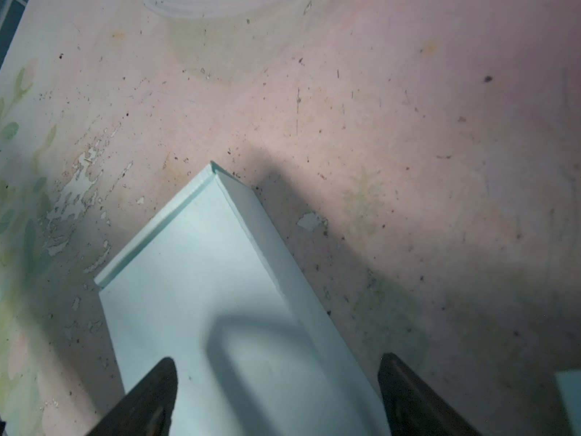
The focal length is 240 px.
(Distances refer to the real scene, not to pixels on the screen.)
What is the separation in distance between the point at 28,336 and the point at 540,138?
0.411 metres

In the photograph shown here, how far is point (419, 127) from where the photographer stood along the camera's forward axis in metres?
0.133

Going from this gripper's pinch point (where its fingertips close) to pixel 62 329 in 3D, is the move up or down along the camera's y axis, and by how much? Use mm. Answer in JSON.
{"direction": "down", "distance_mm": 41}

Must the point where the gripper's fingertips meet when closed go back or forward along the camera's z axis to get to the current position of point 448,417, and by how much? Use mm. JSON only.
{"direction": "back", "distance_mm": 26}

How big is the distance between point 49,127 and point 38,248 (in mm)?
136

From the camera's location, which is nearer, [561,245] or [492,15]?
[561,245]

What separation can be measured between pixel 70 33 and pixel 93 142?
0.171m

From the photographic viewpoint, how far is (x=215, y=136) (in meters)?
0.182

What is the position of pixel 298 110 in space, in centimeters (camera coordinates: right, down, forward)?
(0.5, -6.4, 16.0)

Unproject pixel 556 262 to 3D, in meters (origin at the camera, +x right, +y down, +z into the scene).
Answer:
(0.107, 0.017, 0.105)

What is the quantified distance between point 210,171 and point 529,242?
0.471 ft

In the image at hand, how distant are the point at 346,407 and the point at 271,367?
29 millimetres

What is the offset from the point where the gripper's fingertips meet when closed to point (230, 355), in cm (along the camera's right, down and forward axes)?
(-1.8, 0.0, 0.8)

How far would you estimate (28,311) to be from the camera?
0.232 metres

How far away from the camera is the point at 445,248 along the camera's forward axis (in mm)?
119

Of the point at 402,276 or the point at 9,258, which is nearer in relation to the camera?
the point at 402,276

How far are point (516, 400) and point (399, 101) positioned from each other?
136 millimetres

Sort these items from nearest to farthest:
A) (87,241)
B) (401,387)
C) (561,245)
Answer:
(401,387) → (561,245) → (87,241)

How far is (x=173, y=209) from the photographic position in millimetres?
123

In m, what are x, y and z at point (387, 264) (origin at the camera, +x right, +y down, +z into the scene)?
(0.048, 0.022, 0.126)

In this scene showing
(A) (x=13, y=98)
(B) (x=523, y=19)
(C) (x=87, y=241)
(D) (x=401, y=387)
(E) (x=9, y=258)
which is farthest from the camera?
(A) (x=13, y=98)

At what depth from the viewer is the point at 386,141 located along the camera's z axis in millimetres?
138

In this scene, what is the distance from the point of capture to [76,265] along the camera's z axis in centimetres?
21.6

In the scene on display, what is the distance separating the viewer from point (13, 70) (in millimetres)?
346

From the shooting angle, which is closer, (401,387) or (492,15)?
(401,387)

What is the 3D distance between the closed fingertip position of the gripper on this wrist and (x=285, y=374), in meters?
0.006

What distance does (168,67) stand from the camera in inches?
8.49
